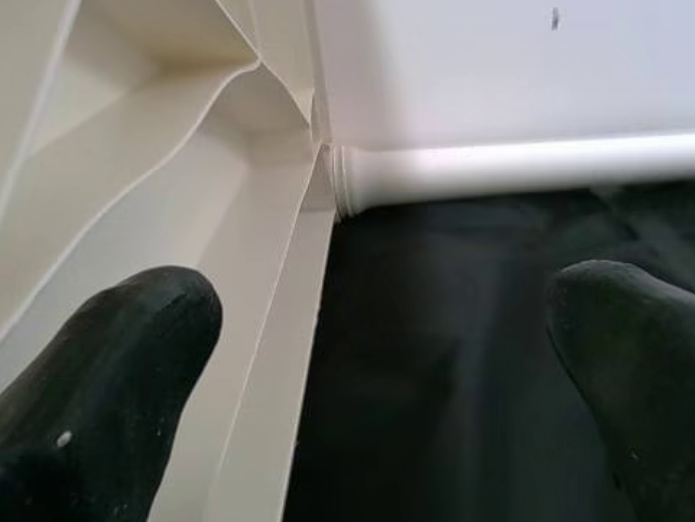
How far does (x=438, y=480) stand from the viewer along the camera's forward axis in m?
0.247

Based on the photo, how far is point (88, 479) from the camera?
0.063 m

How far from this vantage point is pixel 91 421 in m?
0.062

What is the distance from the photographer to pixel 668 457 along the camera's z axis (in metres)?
0.071

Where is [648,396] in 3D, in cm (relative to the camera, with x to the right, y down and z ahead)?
(3.7, 1.7, 7.4)

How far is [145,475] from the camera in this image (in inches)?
2.98

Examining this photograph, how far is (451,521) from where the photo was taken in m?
0.231

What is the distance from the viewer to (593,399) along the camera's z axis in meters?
0.089

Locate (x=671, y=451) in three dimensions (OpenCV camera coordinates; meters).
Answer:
(0.038, 0.022, 0.070)

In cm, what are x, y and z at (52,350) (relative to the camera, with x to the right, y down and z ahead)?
(-3.4, 1.0, 6.6)

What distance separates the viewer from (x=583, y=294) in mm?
92

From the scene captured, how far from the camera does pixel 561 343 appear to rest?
99 millimetres
